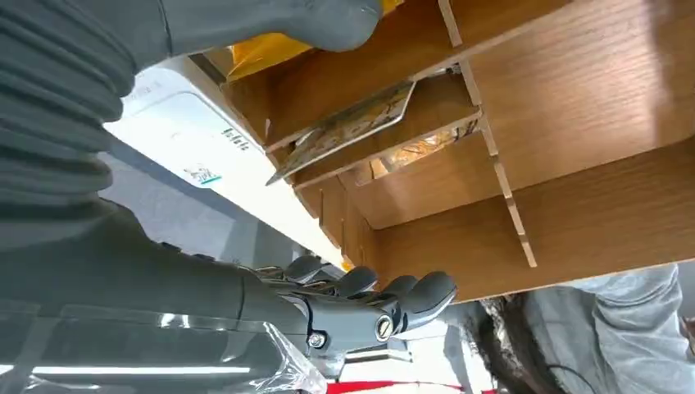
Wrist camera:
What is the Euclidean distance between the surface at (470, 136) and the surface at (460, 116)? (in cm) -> Close to 5.8 centimeters.
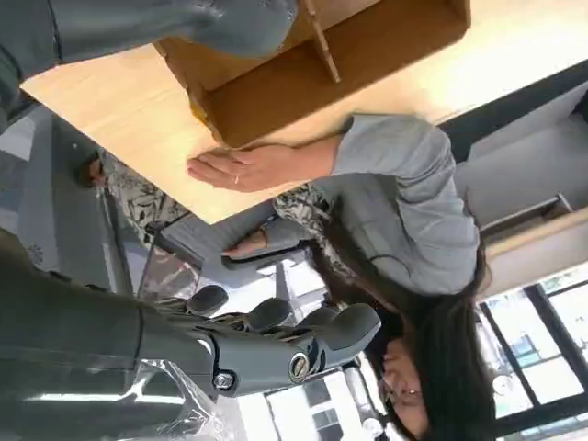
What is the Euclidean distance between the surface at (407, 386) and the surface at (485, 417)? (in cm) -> Close to 13.7 centimeters.
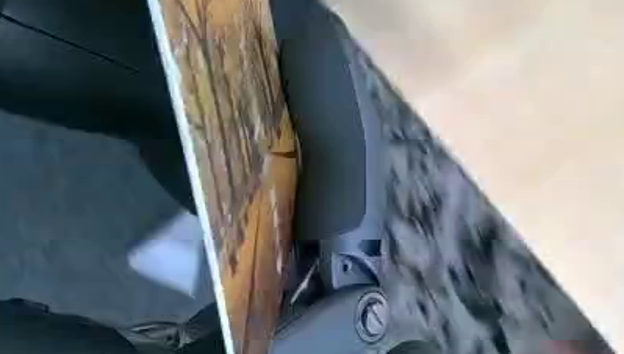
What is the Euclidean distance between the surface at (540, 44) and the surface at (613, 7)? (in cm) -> Close to 2.7 centimeters.
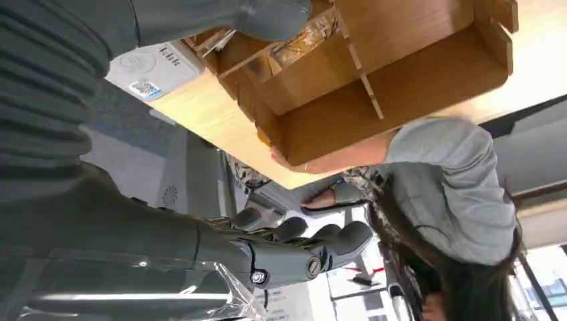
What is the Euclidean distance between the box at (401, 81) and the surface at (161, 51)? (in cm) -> Close to 21.9 centimeters.
